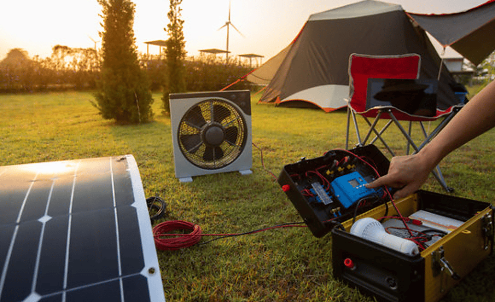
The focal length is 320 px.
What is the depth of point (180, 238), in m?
1.817
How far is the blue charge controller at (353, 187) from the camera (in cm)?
188.7
